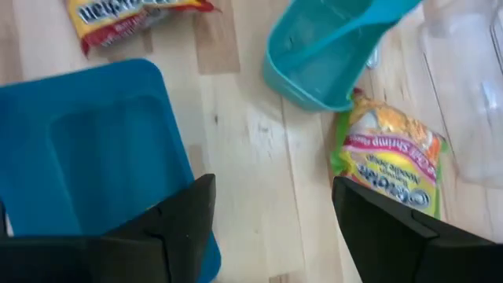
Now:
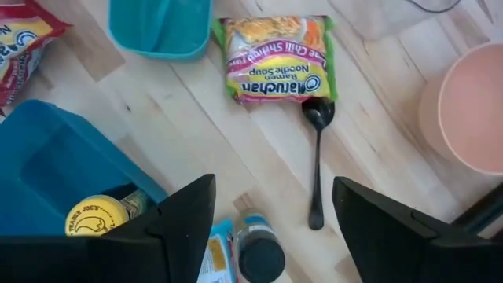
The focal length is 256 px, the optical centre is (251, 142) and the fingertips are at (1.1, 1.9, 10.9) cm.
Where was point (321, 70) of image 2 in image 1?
[433, 190]
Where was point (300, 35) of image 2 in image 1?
[424, 146]
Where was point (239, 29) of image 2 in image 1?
[375, 109]
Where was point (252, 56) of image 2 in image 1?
[377, 142]
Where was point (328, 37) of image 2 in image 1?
[440, 159]
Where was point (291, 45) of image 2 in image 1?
[415, 151]
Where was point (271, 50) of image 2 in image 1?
[397, 146]
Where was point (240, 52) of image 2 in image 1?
[368, 131]
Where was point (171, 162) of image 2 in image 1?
[230, 201]
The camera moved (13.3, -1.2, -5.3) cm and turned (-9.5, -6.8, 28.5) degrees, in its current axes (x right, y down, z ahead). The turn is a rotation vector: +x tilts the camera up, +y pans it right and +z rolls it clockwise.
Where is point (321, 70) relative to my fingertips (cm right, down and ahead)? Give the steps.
In image 1: (433, 190)
Lens distortion: small
Without the rotation = (433, 190) rotated by (9.5, 6.8, -28.5) degrees = (475, 41)
Parallax in x = 475 - 321 = 154 px
Pixels from centre = 475 - 251 = 224 px
Depth = (focal length * move right - pixels from centre * move ahead) / parallax = (256 * 13.3 - 224 * (-5.3)) / 154 = (3404.8 - (-1187.2)) / 154 = 4592 / 154 = 29.8 cm
Right of the camera = (x - centre x) * depth / focal length = (321 - 251) * 29.8 / 256 = 8.1 cm
Down from the camera = (y - centre y) * depth / focal length = (70 - 142) * 29.8 / 256 = -8.4 cm
From the fingertips = (right, down, depth) - fingertips = (8.1, -8.4, 29.8) - (1.1, 1.9, 10.9) = (7.0, -10.3, 18.9) cm
Between the fingers? no
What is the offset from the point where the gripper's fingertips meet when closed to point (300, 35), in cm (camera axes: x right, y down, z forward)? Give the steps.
In image 1: (424, 146)
Lens distortion: small
Without the rotation = (424, 146) rotated by (9.5, 6.8, -28.5) degrees = (446, 0)
Parallax in x = 446 - 300 = 146 px
Pixels from centre = 446 - 251 = 195 px
Depth = (focal length * move right - pixels from centre * move ahead) / parallax = (256 * 13.3 - 195 * (-5.3)) / 146 = (3404.8 - (-1033.5)) / 146 = 4438.3 / 146 = 30.4 cm
Right of the camera = (x - centre x) * depth / focal length = (300 - 251) * 30.4 / 256 = 5.8 cm
Down from the camera = (y - centre y) * depth / focal length = (35 - 142) * 30.4 / 256 = -12.7 cm
From the fingertips = (right, down, depth) - fingertips = (5.8, -12.7, 30.4) - (1.1, 1.9, 10.9) = (4.7, -14.6, 19.5) cm
Between the fingers? no
